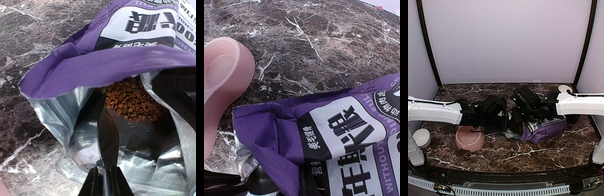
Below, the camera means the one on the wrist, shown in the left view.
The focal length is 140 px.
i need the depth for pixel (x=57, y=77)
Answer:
Roughly 2.7 inches.
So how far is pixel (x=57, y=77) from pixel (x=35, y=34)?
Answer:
About 7.5 inches apart.
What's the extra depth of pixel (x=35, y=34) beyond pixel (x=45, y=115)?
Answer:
Pixel (x=35, y=34) sits 5.1 inches further back.
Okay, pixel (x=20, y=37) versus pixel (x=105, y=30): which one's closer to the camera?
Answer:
Pixel (x=105, y=30) sits closer.
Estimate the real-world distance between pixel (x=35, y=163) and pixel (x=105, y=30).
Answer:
7.4 inches or so.
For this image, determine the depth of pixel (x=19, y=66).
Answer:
Estimated at 7.5 inches.
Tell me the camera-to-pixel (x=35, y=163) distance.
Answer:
Looks like 6.8 inches.
